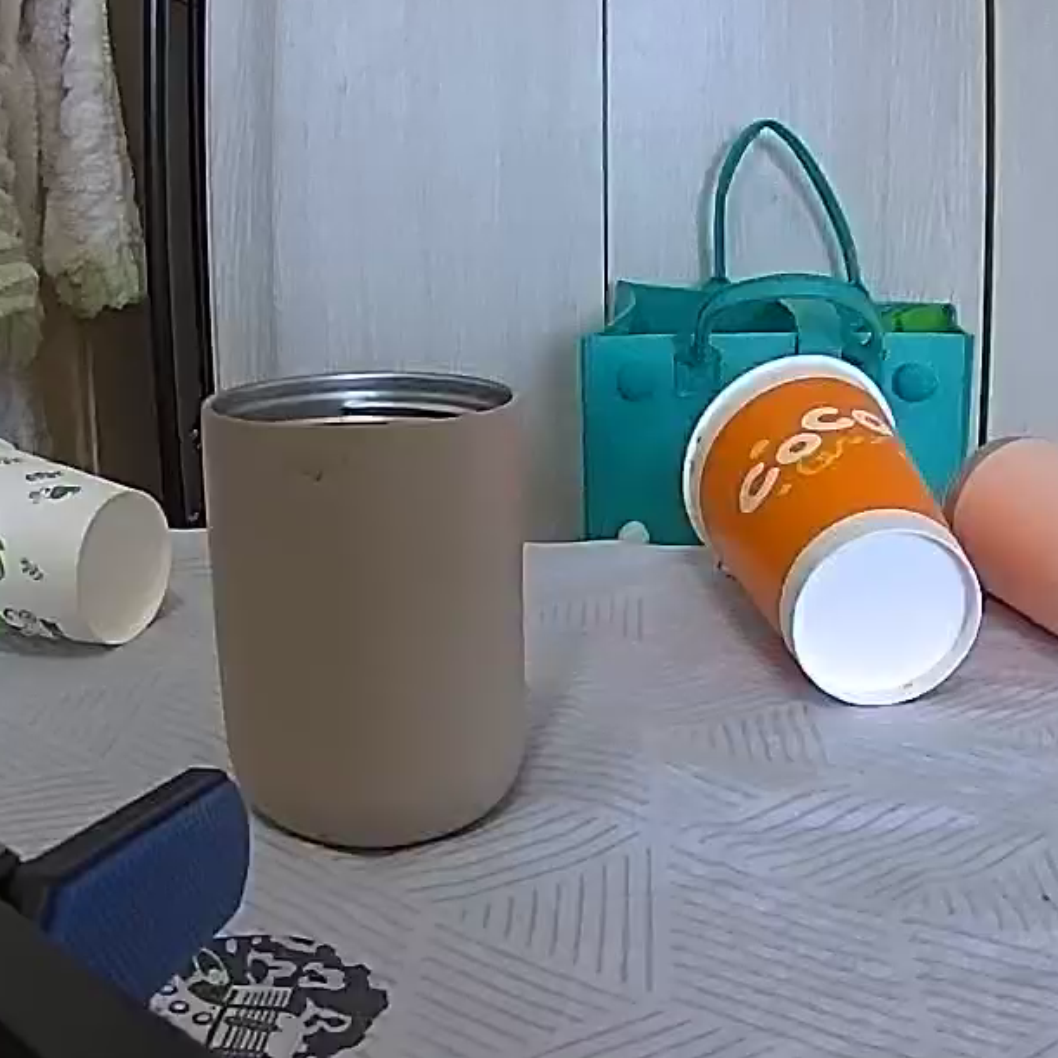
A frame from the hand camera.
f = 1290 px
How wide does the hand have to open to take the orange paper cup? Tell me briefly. It's about 2.7 in across.
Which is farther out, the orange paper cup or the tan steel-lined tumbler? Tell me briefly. I'd go with the orange paper cup.
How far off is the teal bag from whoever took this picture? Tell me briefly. The teal bag sits about 36.7 in away.
